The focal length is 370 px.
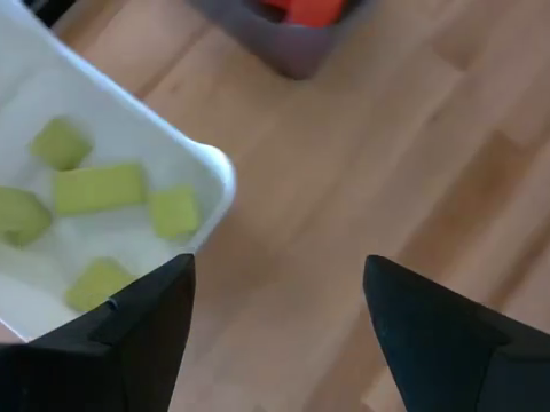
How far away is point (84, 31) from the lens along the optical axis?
278 millimetres

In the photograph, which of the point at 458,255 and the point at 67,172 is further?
the point at 458,255

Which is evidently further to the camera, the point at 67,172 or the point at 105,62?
the point at 105,62

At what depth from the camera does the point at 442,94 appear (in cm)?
29.6

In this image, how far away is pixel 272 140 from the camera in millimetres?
280

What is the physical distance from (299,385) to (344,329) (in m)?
0.050

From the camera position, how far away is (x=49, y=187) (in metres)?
0.259

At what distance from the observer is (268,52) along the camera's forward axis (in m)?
0.272

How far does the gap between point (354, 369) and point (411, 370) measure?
19.8 centimetres

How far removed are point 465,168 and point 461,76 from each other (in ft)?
0.244

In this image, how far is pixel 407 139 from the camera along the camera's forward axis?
0.948 feet

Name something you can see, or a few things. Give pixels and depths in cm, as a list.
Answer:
- white bin (56, 137): 25.9 cm

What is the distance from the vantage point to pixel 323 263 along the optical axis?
0.272 m

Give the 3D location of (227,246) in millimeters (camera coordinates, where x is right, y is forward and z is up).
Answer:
(-35, 268, -29)

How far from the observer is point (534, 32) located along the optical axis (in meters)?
0.309

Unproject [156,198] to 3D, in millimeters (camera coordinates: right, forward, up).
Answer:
(-79, 243, 5)

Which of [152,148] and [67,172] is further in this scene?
[152,148]

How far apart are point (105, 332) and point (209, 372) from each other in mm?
219
